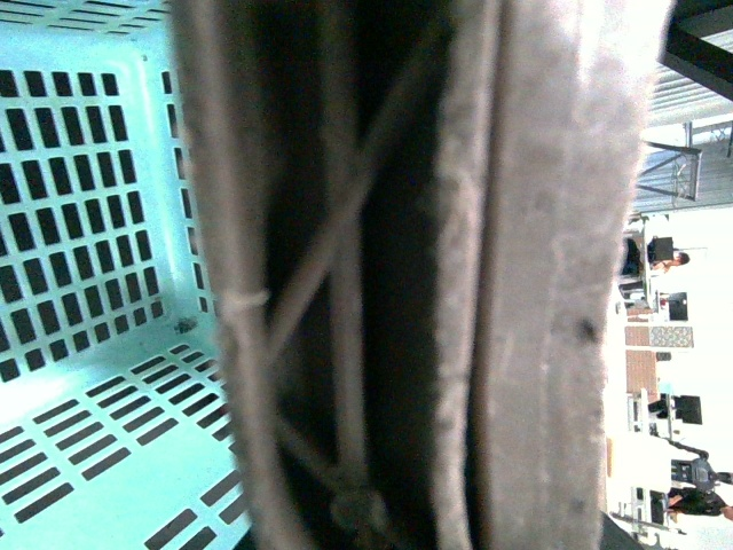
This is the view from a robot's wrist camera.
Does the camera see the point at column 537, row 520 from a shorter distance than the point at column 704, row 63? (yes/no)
Yes.
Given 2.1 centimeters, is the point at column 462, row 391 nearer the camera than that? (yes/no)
No.
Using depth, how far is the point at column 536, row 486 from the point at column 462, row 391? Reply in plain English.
That's roughly 1.8 centimeters.
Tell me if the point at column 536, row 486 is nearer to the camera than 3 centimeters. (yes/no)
No.
